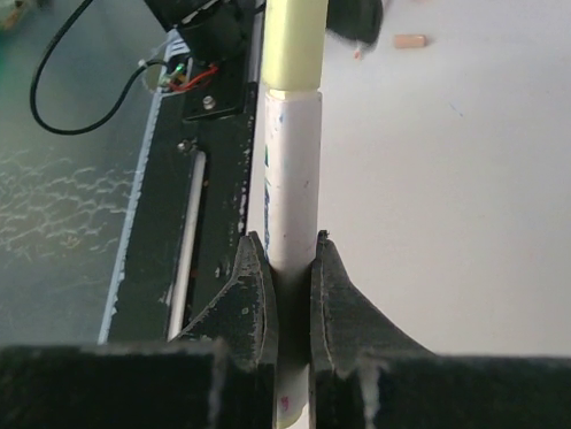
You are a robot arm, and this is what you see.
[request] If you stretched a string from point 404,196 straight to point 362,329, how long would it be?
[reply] 34 centimetres.
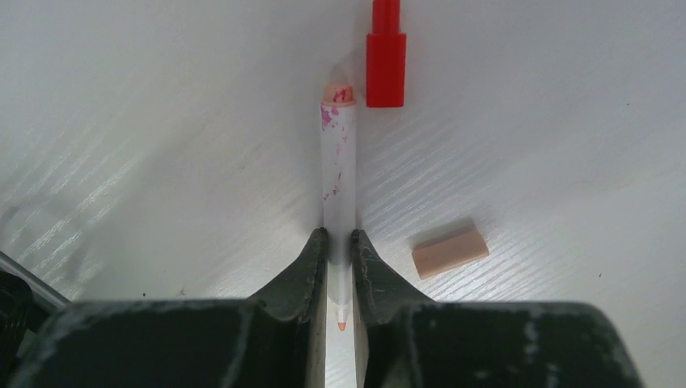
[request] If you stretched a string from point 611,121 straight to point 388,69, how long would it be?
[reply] 9 centimetres.
